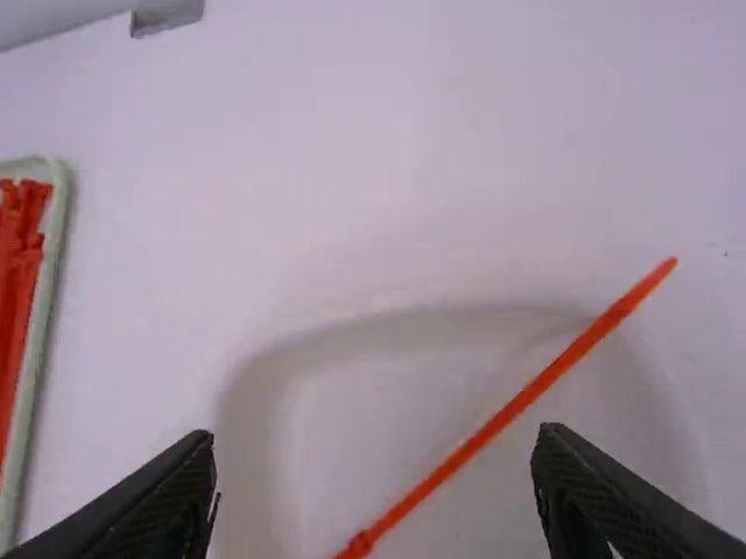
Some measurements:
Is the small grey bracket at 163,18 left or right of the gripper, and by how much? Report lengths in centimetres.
left: 16.6
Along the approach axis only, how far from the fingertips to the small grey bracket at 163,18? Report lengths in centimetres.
33.6
